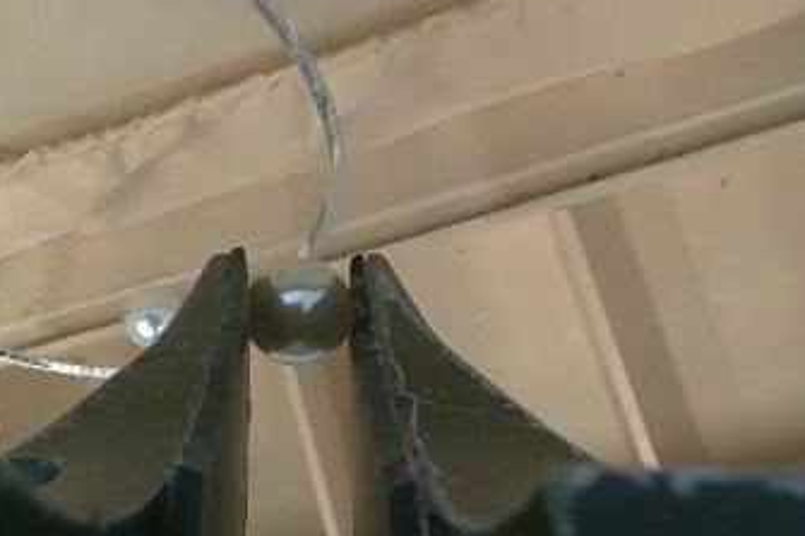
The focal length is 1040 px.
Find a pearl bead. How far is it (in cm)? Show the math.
Position in the image: (299, 304)
Edge pixels: (300, 260), (300, 364)
Span in pixels = 364 − 260 = 104 px
Actual span ≈ 1.2 cm
Distance = focal length × actual span ÷ span in pixels = 1040 × 1.2 ÷ 104 = 12.0 cm
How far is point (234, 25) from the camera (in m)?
0.188
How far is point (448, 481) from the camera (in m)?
0.070
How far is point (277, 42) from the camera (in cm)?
19.4
